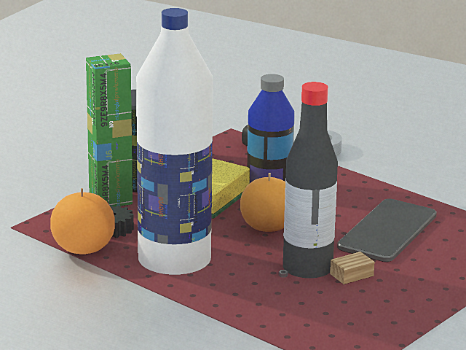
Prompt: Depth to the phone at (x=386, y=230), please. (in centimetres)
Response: ~198 cm

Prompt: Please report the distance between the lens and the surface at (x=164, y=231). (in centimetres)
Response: ~186 cm

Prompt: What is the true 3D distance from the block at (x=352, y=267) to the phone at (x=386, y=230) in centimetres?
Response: ~13 cm

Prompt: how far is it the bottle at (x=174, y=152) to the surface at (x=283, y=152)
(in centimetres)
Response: ~28 cm

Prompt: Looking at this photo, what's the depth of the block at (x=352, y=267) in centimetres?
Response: ~186 cm

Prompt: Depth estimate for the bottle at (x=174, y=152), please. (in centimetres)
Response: ~182 cm

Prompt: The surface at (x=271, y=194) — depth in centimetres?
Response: ~195 cm

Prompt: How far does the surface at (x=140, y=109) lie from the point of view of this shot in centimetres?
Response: ~182 cm

